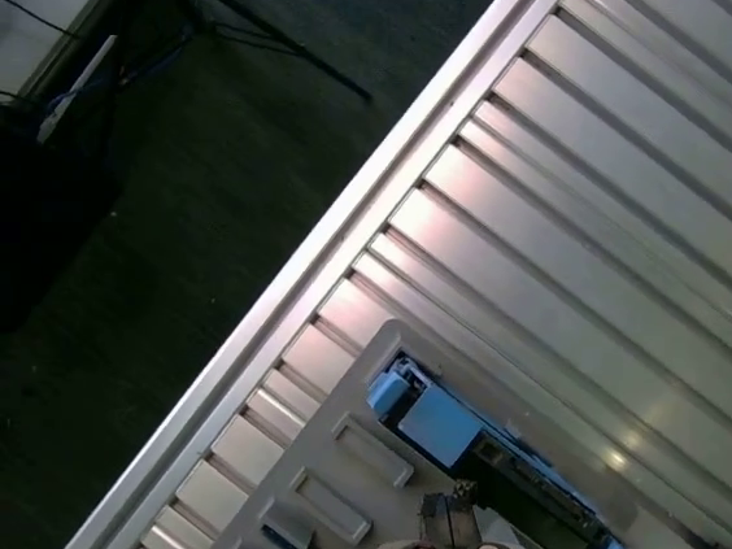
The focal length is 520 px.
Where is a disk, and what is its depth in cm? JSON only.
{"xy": [441, 425], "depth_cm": 19.8}
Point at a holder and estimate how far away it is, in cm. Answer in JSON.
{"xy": [325, 474], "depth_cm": 34.4}
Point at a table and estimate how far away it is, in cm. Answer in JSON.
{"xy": [623, 190], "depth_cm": 35.9}
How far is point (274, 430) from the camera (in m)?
0.354
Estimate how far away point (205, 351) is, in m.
1.142
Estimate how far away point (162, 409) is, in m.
1.138
